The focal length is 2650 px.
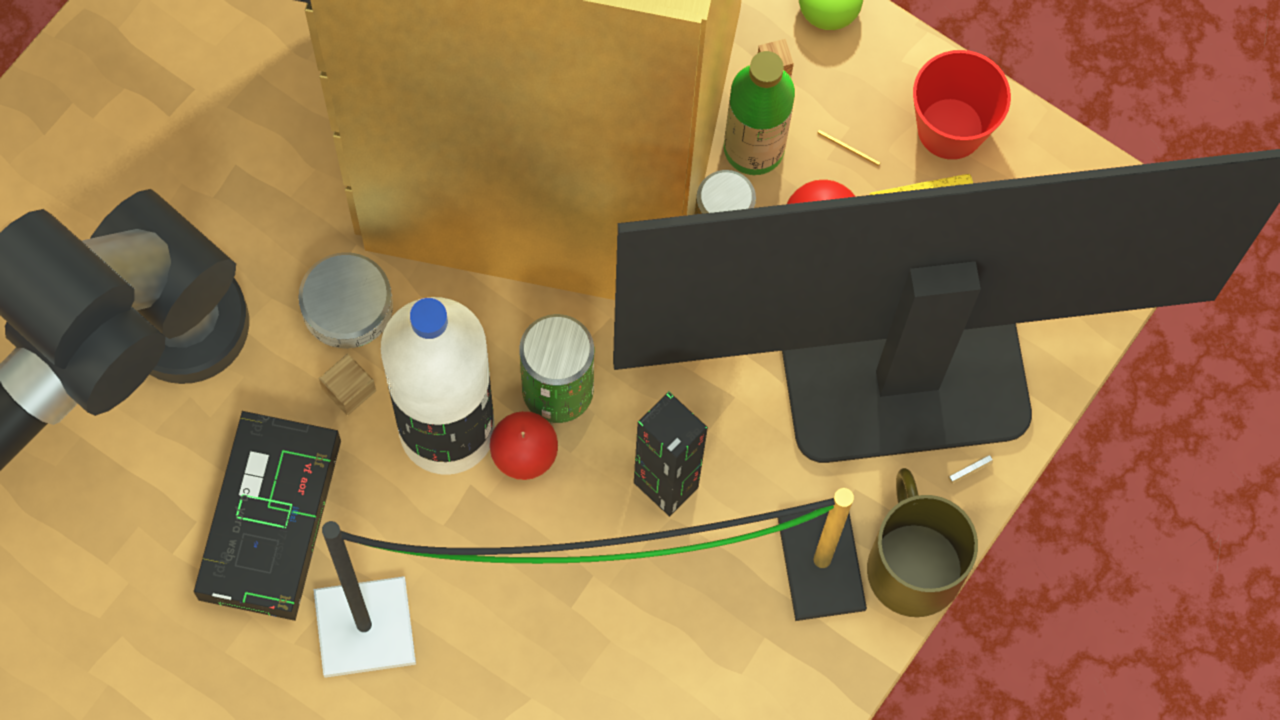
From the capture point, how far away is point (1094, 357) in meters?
2.464

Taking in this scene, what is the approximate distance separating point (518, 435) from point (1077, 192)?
0.574m

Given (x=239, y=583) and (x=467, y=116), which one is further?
(x=239, y=583)

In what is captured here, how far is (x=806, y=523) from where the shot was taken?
239.2 centimetres

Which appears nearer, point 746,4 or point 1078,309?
point 1078,309

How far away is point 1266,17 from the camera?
3601mm

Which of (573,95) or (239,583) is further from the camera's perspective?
(239,583)

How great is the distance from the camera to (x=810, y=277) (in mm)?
2183

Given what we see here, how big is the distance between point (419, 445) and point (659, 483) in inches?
8.46

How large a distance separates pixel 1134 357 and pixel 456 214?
53.74 inches

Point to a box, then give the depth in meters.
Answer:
(268, 515), 2.363 meters

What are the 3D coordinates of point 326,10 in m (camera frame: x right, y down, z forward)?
(-0.236, -0.263, 1.996)

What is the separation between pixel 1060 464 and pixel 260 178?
4.263 ft

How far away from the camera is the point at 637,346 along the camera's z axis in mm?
2294

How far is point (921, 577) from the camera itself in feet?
7.841

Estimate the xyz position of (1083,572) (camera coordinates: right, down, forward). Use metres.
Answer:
(0.561, 0.269, 3.348)

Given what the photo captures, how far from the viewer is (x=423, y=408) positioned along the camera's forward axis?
7.313 ft

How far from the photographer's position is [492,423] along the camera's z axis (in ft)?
7.832
